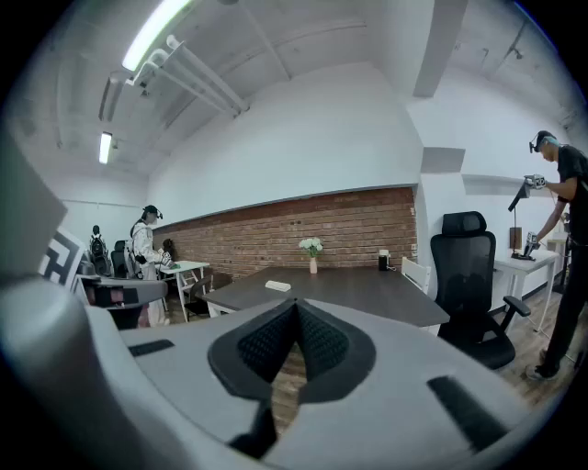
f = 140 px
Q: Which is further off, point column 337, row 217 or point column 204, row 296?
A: point column 337, row 217
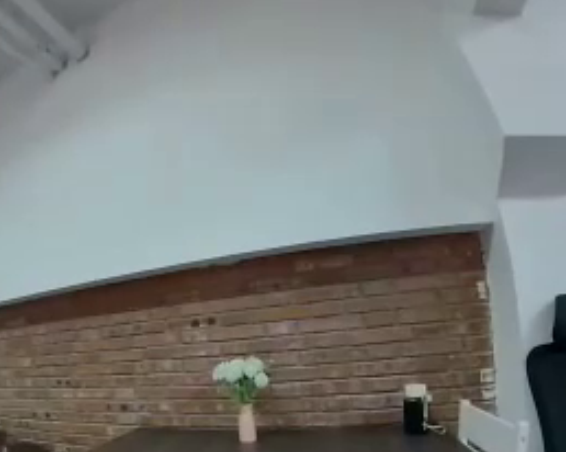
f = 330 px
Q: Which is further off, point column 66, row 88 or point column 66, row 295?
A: point column 66, row 88
